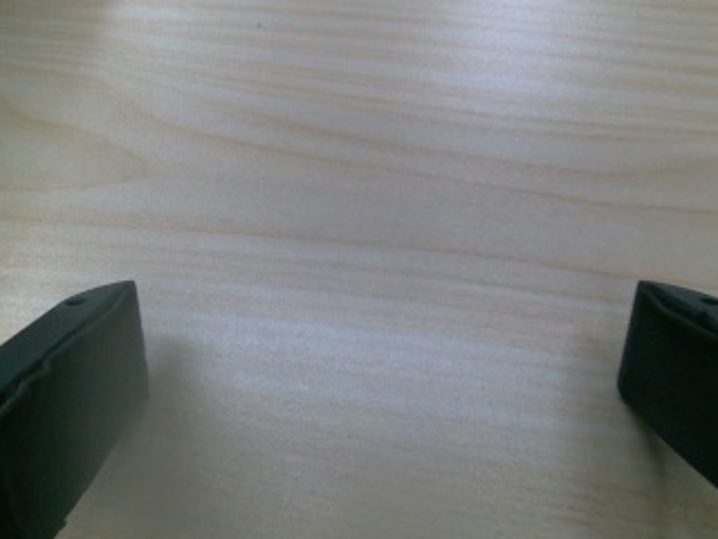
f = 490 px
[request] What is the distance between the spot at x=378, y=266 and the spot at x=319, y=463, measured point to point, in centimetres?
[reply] 4.3 centimetres
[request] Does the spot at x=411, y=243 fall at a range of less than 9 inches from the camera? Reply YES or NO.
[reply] YES
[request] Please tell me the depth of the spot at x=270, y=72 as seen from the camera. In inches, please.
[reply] 5.3 inches
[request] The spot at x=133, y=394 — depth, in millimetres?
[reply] 79 millimetres
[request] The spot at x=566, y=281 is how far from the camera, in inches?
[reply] 4.3 inches
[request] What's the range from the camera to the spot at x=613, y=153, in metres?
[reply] 0.128 metres
